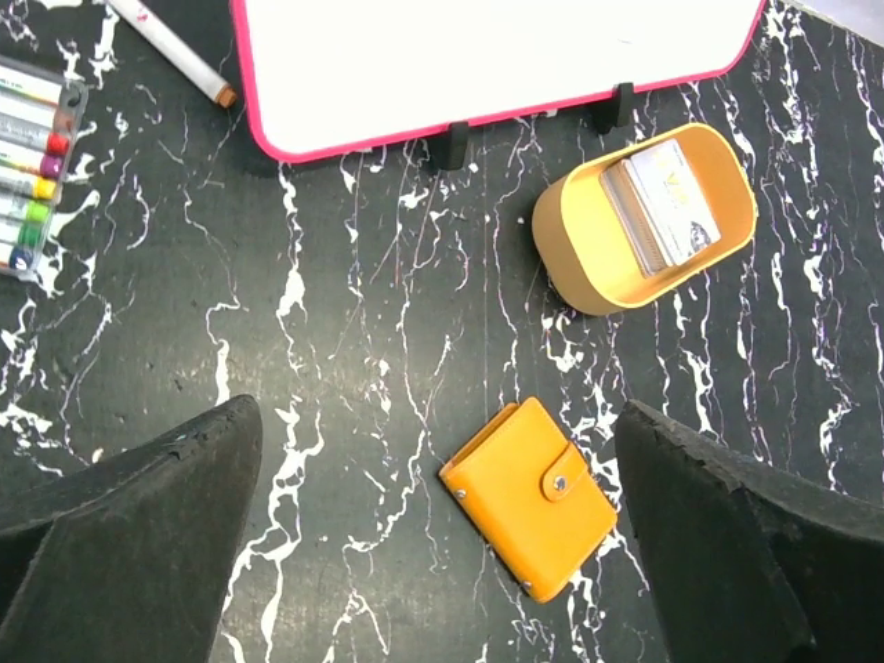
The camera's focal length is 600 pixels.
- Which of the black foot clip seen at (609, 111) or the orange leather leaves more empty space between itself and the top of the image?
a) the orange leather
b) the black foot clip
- a
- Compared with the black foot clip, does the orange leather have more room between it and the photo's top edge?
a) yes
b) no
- a
